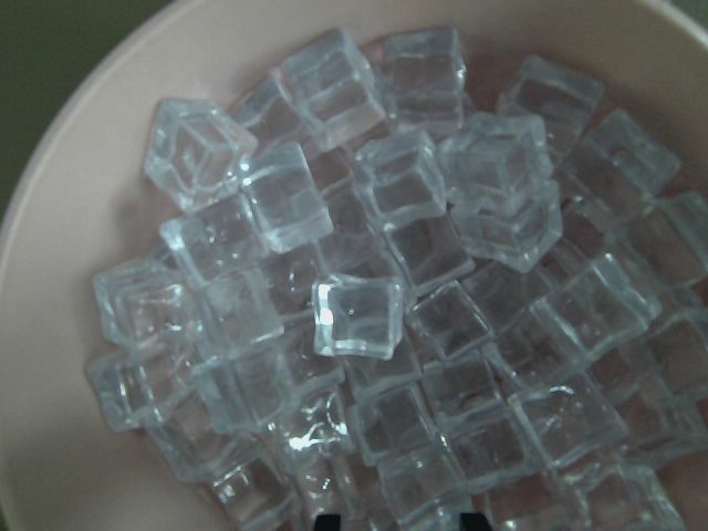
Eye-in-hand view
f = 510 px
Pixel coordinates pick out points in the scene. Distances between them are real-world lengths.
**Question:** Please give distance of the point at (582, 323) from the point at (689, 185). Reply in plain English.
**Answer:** Just about 1.8 in.

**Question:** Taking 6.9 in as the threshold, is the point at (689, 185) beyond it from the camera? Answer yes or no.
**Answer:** no

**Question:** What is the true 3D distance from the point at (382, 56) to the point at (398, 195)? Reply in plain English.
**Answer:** I get 1.6 in.

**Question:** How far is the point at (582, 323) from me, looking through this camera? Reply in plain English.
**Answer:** Maybe 5.7 in.

